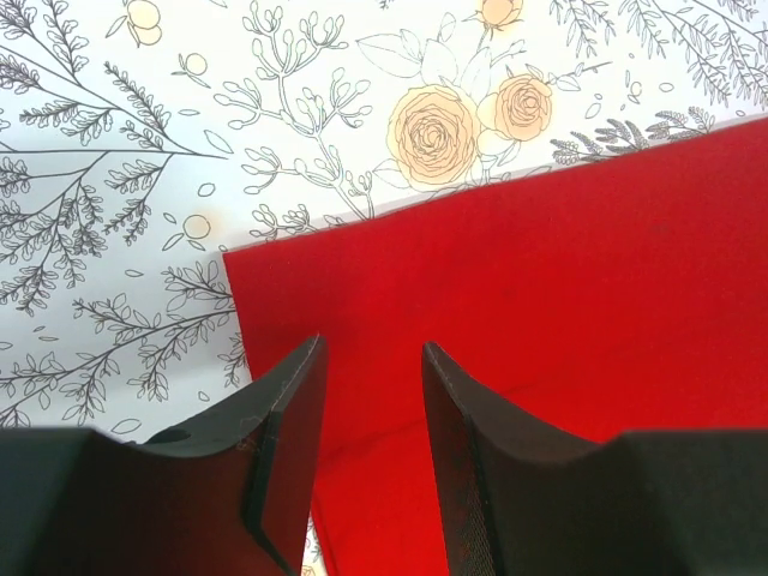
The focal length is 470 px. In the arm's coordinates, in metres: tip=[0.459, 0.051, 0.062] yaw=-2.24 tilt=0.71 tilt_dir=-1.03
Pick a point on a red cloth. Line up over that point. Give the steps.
Red cloth: pixel (540, 264)
Where the gripper would land: (341, 315)
Gap right in the image ≈ 0.090 m
Gap up in the image ≈ 0.017 m
Image right, in the arm's axes = (cos(yaw), sin(yaw)) = (cos(-2.24), sin(-2.24)) = (-0.620, -0.784)
Image up, in the arm's axes = (-sin(yaw), cos(yaw)) = (0.784, -0.620)
Move = gap right · image right + gap up · image up = 0.090 · (-0.620, -0.784) + 0.017 · (0.784, -0.620) = (-0.042, -0.081) m
Target = tip + move = (0.459, 0.051) + (-0.042, -0.081) = (0.417, -0.030) m
Distance to move = √((-0.042)² + (-0.081)²) = 0.091 m
Lined up to begin with (within 0.02 m)? 0.091 ≥ 0.02, so no
